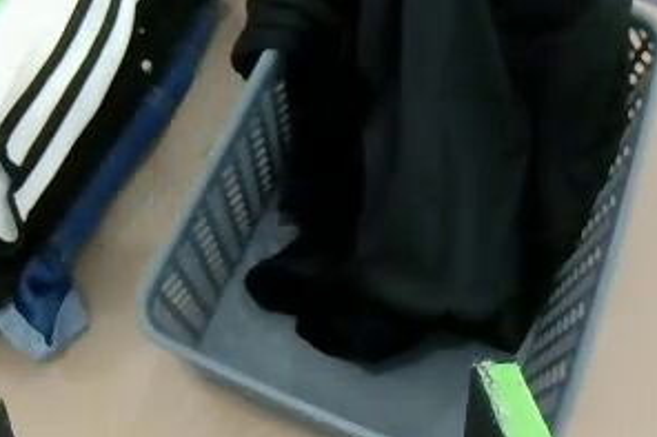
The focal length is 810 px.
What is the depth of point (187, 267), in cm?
44.3
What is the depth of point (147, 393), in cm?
50.4
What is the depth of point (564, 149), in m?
0.48
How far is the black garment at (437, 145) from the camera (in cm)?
49.3
